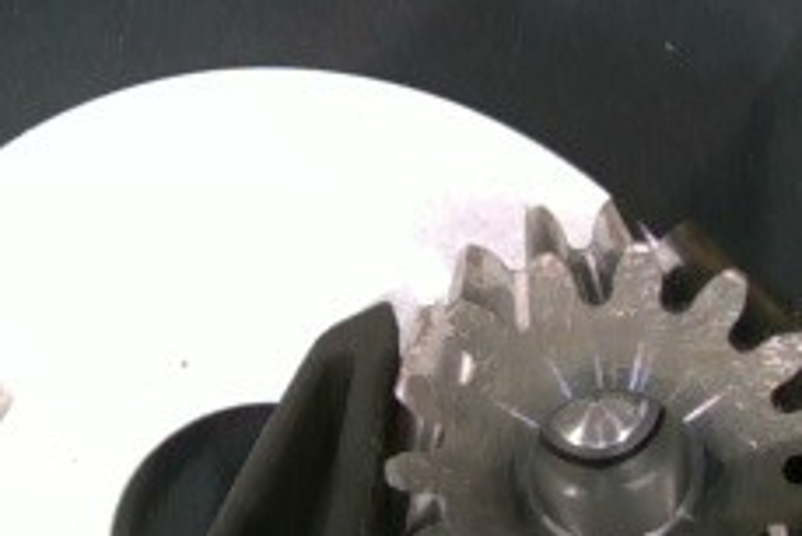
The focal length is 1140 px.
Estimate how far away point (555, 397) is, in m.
0.100
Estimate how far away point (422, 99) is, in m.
0.142
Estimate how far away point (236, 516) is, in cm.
8.9
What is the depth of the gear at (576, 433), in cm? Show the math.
Actual size ≈ 3.7 cm
Opposite edges: (409, 354), (773, 527)
Apparent size = √((773 − 409)² + (527 − 354)²) = 403 px
Distance = focal length × actual size / apparent size = 1140 × 3.7 / 403 = 10.5 cm
